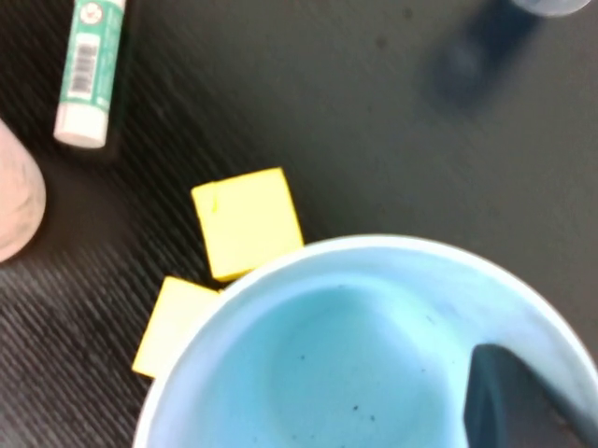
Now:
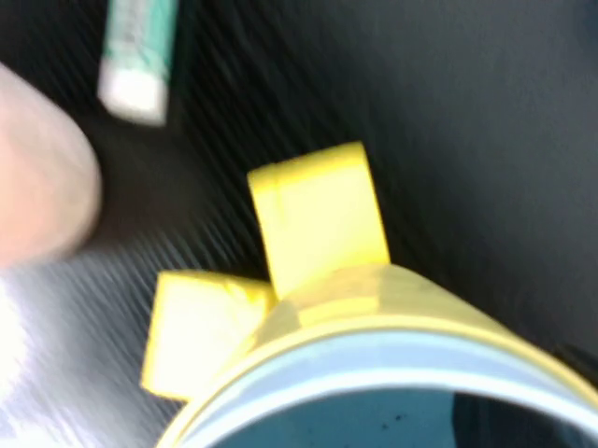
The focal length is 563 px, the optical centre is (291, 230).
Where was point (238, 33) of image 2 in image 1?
[167, 74]
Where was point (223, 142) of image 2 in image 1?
[157, 161]
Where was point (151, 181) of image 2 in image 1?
[93, 195]
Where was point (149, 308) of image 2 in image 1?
[91, 305]
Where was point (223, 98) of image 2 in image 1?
[156, 126]
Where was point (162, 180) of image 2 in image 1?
[102, 194]
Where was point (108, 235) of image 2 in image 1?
[53, 243]
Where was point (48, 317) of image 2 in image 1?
out of view
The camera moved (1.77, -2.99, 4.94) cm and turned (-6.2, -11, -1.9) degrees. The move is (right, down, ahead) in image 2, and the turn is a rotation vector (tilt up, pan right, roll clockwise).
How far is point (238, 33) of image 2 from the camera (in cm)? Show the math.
Same point in image 1: (167, 74)
Lens distortion: small
Corrected for the turn = (167, 74) rotated by (6.2, 11, 1.9) degrees = (281, 8)
Disparity in x = 281 − 238 = 43 px
Pixels from centre = 281 − 291 = -10 px
Depth = (focal length × move right − pixels from centre × move ahead) / disparity = (563 × 1.77 − (-10) × 4.94) / 43 = (996.51 − (-49.4)) / 43 = 1045.91 / 43 = 24.3 cm
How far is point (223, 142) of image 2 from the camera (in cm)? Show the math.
Same point in image 1: (157, 161)
Lens distortion: small
Corrected for the turn = (157, 161) rotated by (6.2, 11, 1.9) degrees = (269, 98)
Disparity in x = 269 − 223 = 46 px
Pixels from centre = 269 − 291 = -22 px
Depth = (focal length × move right − pixels from centre × move ahead) / disparity = (563 × 1.77 − (-22) × 4.94) / 46 = (996.51 − (-108.68)) / 46 = 1105.19 / 46 = 24.0 cm
